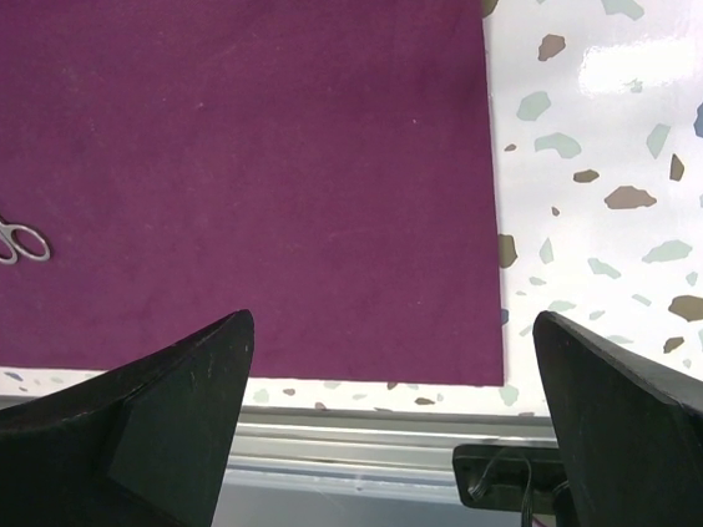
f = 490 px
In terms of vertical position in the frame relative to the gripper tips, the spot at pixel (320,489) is further down.
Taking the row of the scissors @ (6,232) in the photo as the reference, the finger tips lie below it.
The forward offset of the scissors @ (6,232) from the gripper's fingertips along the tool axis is 12.3 cm.
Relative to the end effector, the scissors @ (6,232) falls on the left.
